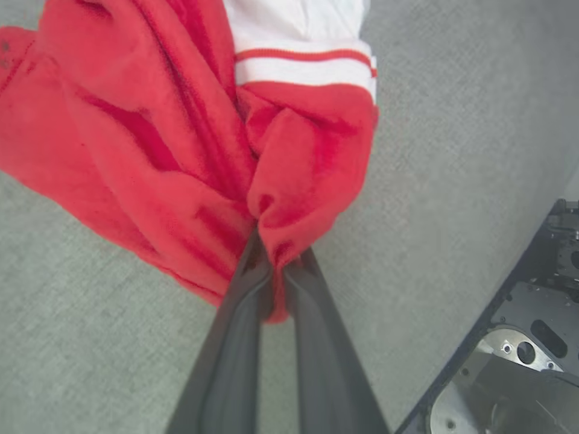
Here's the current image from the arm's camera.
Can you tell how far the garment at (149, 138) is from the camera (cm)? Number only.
12.0
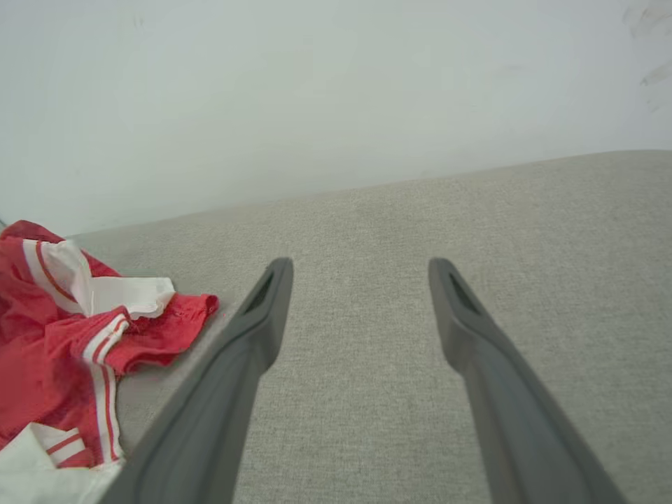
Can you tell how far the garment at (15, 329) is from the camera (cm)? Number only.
28.6
